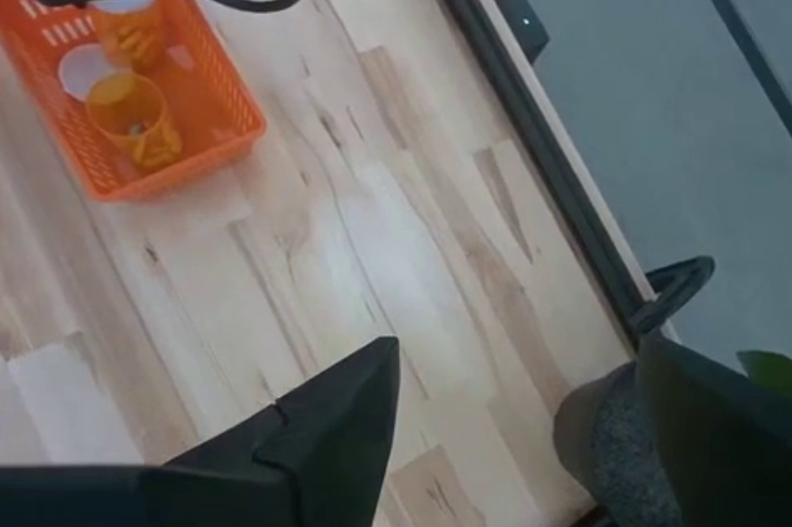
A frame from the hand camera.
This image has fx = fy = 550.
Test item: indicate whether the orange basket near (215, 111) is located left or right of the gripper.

left

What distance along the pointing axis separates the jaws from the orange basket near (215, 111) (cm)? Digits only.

32.0

